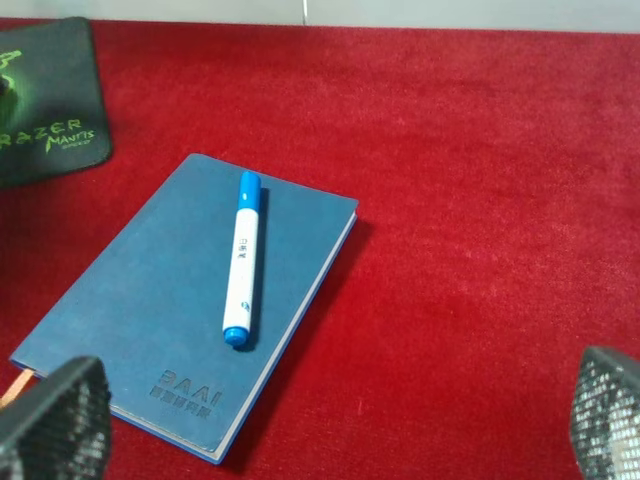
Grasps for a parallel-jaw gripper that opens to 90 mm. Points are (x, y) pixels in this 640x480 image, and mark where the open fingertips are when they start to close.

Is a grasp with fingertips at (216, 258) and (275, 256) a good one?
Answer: Yes

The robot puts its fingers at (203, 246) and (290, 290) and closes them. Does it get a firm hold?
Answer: Yes

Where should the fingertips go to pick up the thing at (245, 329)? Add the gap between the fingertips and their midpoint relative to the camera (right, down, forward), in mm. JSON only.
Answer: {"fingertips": [[220, 255], [272, 253]], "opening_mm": 37, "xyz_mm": [-51, 8, 426]}

